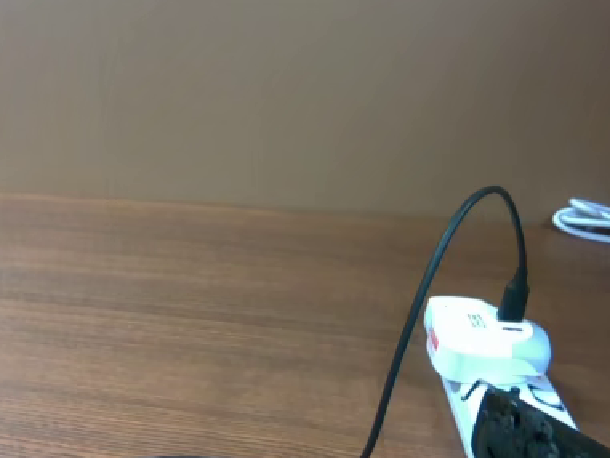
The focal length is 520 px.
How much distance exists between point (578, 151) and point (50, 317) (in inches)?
23.08

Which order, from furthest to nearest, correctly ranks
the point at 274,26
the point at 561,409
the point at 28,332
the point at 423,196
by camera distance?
the point at 423,196, the point at 274,26, the point at 28,332, the point at 561,409

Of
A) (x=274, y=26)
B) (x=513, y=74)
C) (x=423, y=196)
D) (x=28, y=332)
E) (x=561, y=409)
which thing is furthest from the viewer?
(x=423, y=196)

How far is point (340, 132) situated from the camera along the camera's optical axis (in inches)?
24.03

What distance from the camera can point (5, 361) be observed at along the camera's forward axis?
354mm

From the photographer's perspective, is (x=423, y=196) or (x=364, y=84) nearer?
(x=364, y=84)

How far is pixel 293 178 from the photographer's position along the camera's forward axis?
63.3 cm

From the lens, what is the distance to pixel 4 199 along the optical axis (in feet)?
1.965

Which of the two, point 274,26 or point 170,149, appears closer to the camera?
point 274,26

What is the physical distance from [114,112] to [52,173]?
12.0 centimetres

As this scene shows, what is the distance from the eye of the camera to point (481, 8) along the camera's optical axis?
1.838 ft

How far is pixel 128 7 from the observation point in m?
0.537

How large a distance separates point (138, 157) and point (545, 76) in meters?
0.463

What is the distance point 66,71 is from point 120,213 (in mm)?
176

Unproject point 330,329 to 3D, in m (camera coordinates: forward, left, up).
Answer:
(0.435, -0.019, -0.082)

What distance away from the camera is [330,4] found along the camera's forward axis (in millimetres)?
549

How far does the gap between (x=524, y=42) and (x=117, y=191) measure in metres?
0.488

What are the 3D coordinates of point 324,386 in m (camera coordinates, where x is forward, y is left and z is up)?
(0.372, -0.012, -0.111)

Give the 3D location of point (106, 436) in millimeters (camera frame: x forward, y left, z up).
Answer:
(308, 123, -129)

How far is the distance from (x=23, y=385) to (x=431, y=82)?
0.496 m

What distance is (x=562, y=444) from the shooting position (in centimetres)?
7.8

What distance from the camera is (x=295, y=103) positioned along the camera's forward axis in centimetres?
59.3
